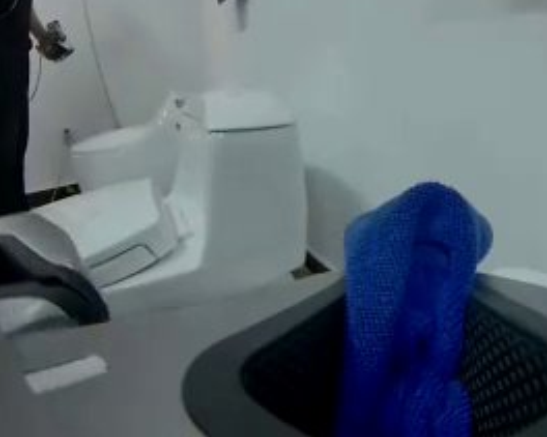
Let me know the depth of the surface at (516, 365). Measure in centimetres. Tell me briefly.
6.4 centimeters.
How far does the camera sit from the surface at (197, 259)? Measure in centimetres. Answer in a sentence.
It's 61.8 centimeters away.
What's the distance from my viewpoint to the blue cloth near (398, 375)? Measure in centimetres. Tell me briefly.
Somewhere near 8.8 centimeters.
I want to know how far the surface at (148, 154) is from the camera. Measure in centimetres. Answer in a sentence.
That's 145.2 centimeters.
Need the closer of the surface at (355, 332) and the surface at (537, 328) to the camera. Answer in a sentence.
It looks like the surface at (537, 328) is nearer.
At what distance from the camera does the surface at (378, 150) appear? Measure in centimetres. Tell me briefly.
Depth: 62.1 centimeters.
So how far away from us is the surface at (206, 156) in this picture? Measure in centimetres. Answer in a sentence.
That's 56.1 centimeters.
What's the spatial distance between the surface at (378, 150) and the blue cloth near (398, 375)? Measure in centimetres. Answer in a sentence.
It's about 59.2 centimeters.
